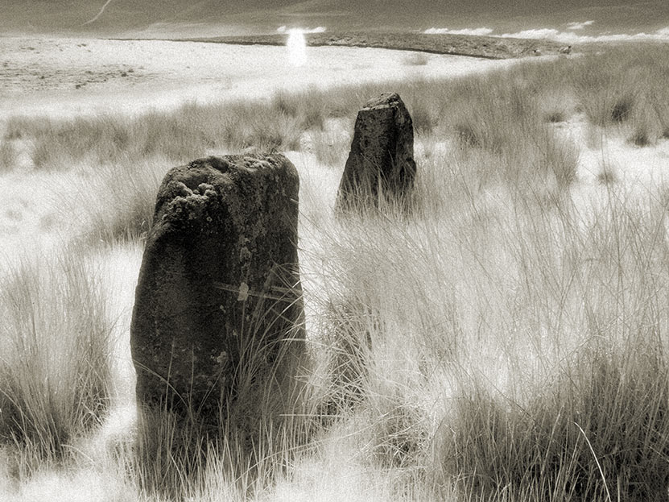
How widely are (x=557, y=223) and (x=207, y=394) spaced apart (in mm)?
1588

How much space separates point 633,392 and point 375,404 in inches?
26.9

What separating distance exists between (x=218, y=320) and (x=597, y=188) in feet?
11.7

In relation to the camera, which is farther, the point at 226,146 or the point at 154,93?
the point at 154,93

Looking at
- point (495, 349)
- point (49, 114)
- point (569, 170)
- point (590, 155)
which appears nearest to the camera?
point (495, 349)

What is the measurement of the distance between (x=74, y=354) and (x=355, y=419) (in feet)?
3.21

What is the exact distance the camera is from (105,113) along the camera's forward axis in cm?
1046

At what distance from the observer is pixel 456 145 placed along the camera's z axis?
18.9ft

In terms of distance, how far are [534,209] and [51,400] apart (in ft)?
7.31

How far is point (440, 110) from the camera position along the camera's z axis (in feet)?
25.7

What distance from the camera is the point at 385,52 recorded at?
1209 inches

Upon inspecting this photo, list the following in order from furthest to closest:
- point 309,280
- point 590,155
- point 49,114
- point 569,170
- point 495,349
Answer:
1. point 49,114
2. point 590,155
3. point 569,170
4. point 309,280
5. point 495,349

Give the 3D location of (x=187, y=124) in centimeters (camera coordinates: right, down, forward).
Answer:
(-224, -192, 852)

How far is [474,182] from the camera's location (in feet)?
13.7

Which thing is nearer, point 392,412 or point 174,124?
point 392,412

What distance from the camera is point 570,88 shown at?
26.4ft

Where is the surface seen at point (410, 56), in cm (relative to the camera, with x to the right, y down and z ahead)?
(358, -919, 2661)

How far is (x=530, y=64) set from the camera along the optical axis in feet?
41.5

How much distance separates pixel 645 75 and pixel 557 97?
2.31 meters

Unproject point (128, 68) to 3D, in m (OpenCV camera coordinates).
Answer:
(-8.59, -7.61, 23.31)

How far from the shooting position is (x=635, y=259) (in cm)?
164

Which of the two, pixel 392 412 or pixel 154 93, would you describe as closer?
pixel 392 412

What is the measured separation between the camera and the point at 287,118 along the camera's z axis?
8.21 m
